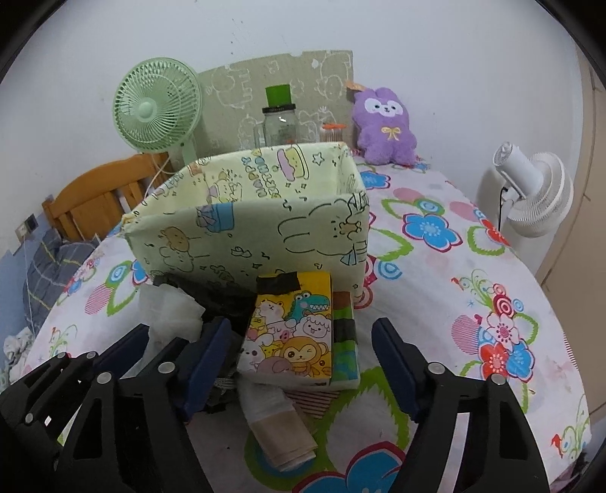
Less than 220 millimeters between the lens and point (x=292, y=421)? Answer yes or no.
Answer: yes
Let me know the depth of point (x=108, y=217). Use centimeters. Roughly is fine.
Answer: 69 centimeters
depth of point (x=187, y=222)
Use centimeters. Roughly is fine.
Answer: 14 centimeters
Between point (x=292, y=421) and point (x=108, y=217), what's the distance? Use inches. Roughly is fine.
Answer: 40 inches
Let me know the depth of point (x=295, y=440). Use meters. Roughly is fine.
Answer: 0.10 meters
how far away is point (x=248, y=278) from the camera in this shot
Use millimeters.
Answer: 177 millimeters
